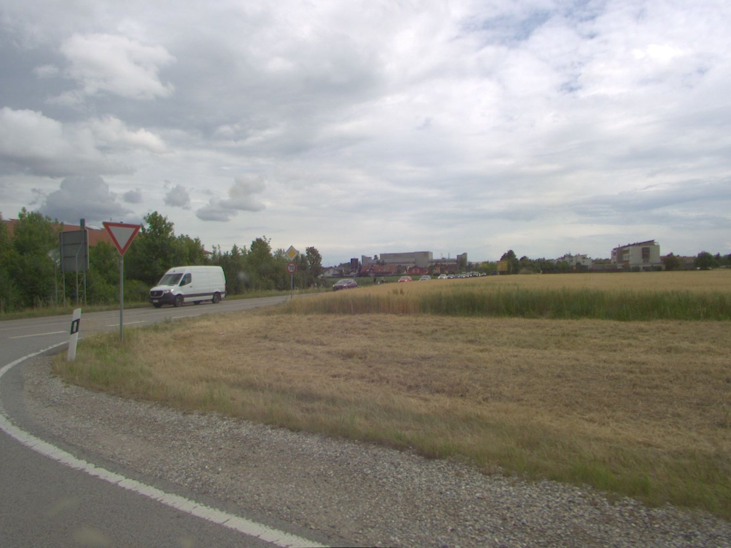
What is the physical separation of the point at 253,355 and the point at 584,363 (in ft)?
20.9

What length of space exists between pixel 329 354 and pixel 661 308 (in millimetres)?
12417

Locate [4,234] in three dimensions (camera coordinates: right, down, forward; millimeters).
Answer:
(-24111, -2564, 29035)

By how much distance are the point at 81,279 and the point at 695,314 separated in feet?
122

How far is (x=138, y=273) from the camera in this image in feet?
141

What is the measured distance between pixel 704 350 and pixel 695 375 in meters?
2.90

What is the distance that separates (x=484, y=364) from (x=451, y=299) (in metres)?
9.91

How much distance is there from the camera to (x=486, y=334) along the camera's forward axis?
1230cm

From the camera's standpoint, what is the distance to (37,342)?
1069cm

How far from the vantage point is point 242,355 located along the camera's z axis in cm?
910

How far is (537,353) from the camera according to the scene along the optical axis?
31.2 ft

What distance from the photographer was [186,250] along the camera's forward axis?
4354cm

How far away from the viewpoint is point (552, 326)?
13417mm

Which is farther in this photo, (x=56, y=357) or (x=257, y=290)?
(x=257, y=290)

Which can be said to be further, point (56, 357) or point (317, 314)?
point (317, 314)

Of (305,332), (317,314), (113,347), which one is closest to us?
(113,347)

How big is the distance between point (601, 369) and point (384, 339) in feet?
16.2

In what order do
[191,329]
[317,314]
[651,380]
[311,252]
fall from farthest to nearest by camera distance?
[311,252]
[317,314]
[191,329]
[651,380]

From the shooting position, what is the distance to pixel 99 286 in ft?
114

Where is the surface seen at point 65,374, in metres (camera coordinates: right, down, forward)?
(-4.80, 1.54, 6.96)

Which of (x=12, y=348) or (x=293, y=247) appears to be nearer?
(x=12, y=348)

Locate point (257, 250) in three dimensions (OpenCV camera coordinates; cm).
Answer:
(-1431, -304, 5907)

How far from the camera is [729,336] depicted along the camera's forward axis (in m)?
11.0
